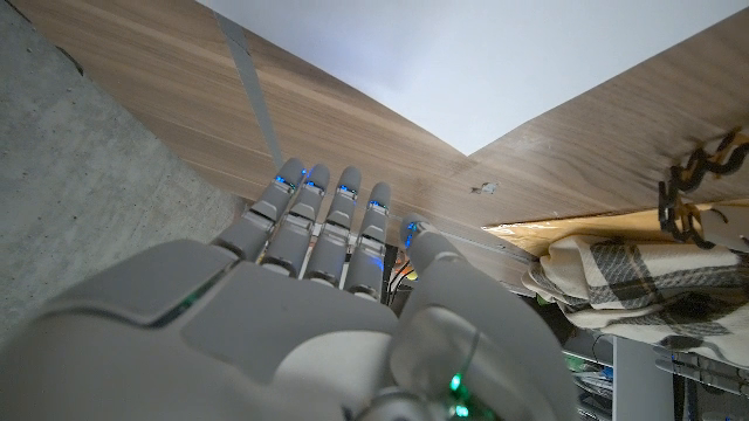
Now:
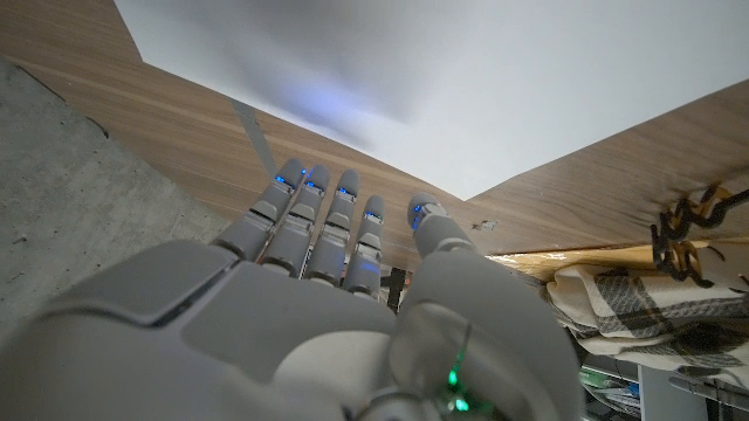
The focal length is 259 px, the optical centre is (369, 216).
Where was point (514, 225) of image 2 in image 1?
[515, 187]
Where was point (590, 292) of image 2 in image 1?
[585, 262]
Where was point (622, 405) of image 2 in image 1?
[595, 387]
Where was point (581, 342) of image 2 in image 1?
[568, 316]
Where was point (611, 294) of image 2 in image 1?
[606, 262]
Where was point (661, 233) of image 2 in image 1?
[671, 187]
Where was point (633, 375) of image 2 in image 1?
[608, 360]
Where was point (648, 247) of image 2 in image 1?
[651, 211]
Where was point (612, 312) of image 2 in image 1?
[605, 282]
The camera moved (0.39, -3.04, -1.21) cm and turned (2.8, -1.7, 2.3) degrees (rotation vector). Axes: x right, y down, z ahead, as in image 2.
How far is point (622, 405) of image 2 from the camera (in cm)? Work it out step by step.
Same point in image 1: (595, 387)
Lens distortion: small, but non-square pixels can throw off triangulation
Estimated depth ≈ 175.6 cm
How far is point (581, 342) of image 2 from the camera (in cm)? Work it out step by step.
Same point in image 1: (568, 316)
Lens distortion: small, but non-square pixels can throw off triangulation
Estimated depth ≈ 42.7 cm
